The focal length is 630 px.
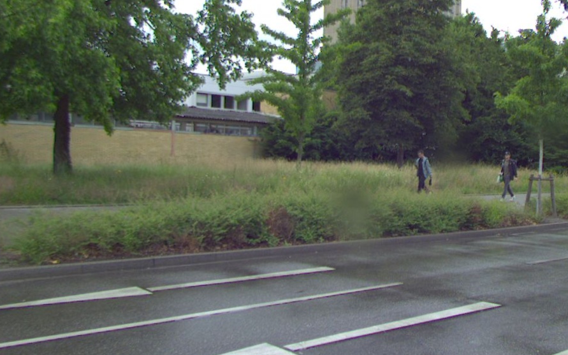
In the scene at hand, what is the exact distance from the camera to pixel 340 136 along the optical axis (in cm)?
3627

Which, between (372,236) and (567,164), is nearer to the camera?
(372,236)

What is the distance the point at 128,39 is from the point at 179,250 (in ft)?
33.6

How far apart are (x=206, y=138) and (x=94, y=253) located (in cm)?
2500

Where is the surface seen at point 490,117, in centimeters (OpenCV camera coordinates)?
(1260, -353, 3739)

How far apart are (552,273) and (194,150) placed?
26616 millimetres

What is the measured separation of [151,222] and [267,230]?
2085 mm

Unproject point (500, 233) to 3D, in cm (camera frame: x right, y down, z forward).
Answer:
(499, 126, 1416)

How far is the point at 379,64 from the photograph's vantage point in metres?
27.8

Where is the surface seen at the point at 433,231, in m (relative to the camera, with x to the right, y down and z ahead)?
(3.20, 1.09, 13.23)

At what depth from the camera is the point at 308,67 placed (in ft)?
81.8

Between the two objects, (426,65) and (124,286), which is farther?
(426,65)

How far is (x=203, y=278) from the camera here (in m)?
8.49

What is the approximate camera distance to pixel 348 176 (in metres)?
21.6

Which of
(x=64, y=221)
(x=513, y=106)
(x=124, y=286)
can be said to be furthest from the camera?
(x=513, y=106)

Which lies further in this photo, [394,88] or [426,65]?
[426,65]

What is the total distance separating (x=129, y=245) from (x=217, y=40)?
13204mm

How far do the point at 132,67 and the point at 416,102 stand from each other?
14.5 meters

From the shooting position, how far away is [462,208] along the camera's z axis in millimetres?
13904

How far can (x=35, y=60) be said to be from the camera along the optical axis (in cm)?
1411

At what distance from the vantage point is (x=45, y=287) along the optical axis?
7.90 m

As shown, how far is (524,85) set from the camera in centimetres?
1692

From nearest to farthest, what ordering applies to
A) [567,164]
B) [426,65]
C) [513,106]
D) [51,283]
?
1. [51,283]
2. [513,106]
3. [426,65]
4. [567,164]
